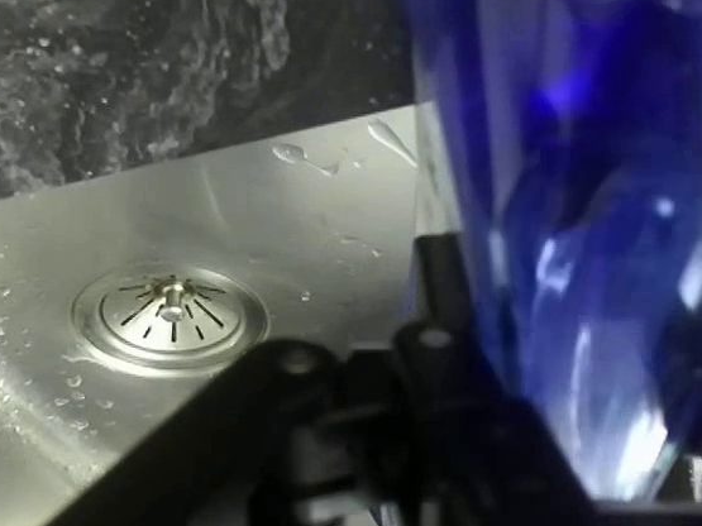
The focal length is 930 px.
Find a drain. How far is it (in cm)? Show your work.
Pixel: (166, 318)
Edges: (73, 319), (264, 319)
Size in pixels = 264 − 73 = 191 px
Actual size ≈ 11.1 cm
Distance from the camera = focal length × actual size / size in pixels = 930 × 11.1 / 191 = 54.0 cm
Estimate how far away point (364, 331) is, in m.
0.565
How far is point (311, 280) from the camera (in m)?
0.525
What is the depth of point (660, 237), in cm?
13.9
